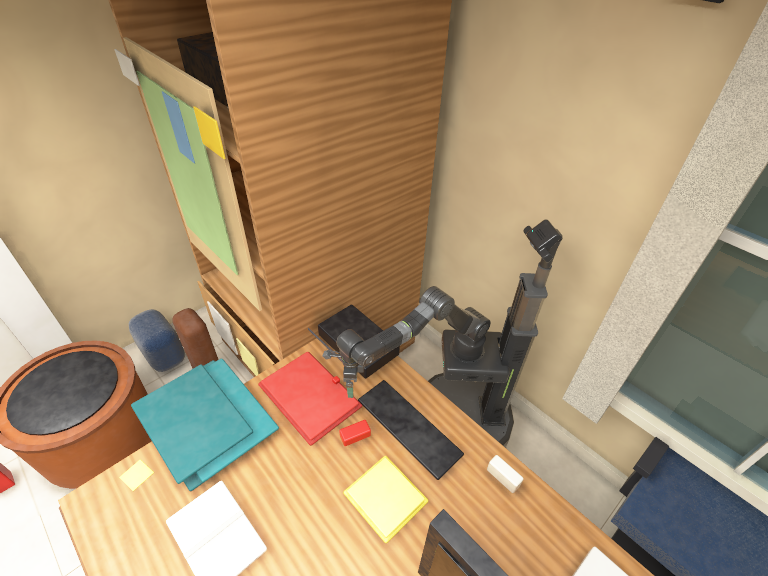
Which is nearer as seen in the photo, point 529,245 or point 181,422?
point 181,422

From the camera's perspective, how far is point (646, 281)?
1.607m

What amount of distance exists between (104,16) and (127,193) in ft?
2.909

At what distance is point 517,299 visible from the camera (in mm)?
1956

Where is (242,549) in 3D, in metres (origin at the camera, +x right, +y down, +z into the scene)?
(-0.481, 0.889, 1.559)

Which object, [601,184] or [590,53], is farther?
[601,184]

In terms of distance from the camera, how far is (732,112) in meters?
1.211

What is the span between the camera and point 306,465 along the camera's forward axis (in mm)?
1801

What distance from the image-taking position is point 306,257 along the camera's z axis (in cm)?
199.3

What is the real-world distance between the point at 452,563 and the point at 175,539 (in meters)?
1.011

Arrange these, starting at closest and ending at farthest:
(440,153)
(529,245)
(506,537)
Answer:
(506,537)
(529,245)
(440,153)

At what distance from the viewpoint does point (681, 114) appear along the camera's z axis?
1.516 meters

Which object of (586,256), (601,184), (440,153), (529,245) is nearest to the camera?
(601,184)

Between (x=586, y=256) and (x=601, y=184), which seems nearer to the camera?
(x=601, y=184)

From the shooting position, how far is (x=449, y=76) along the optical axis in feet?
7.010

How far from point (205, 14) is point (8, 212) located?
1.379 meters

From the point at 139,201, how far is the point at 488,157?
199.8 centimetres

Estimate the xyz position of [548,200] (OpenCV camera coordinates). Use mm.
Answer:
(733, -390, 2045)

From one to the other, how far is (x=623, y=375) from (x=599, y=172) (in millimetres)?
823

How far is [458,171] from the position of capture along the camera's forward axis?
7.760 feet

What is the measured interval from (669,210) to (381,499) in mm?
1385

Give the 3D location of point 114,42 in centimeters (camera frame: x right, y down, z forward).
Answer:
(-129.4, -117.9, 220.4)

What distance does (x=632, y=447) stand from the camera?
2.342 m
